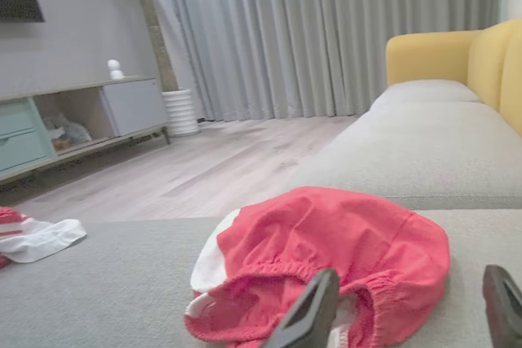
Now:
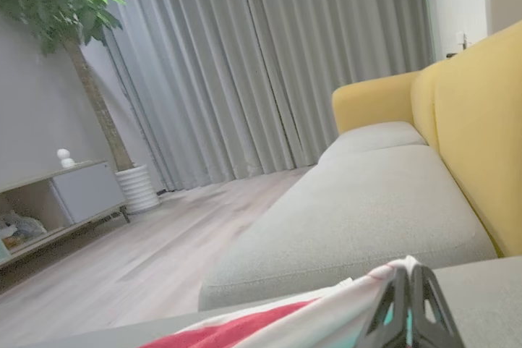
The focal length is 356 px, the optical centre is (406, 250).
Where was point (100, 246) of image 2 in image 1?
[142, 162]
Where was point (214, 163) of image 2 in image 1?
[255, 99]
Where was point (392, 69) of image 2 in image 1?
[451, 27]
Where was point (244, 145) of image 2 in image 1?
[287, 84]
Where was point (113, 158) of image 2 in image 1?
[160, 78]
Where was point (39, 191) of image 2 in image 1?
[88, 99]
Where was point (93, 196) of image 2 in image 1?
[139, 112]
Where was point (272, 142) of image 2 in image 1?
[316, 86]
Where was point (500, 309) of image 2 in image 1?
out of view
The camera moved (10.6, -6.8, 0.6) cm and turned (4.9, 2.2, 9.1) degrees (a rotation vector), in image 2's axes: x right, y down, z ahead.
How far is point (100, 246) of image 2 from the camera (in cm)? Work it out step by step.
Same point in image 1: (142, 162)
Lens distortion: too large to triangulate
Depth by eye ≈ 225.1 cm
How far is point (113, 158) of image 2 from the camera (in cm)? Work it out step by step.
Same point in image 1: (160, 78)
Lens distortion: too large to triangulate
Depth by eye ≈ 300.6 cm
